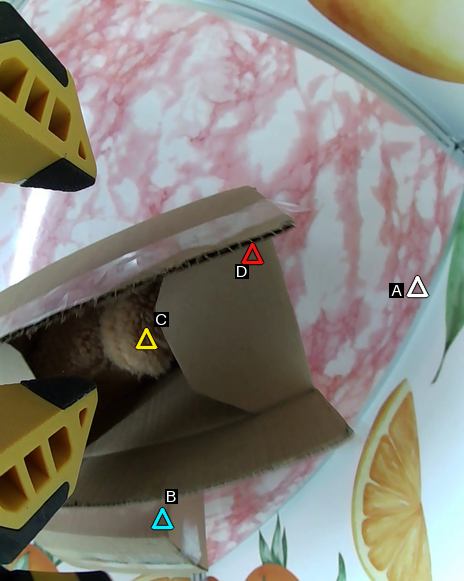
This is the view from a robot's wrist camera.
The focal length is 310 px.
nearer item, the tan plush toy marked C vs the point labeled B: tan plush toy marked C
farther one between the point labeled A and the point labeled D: point labeled A
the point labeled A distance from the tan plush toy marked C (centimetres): 36.0
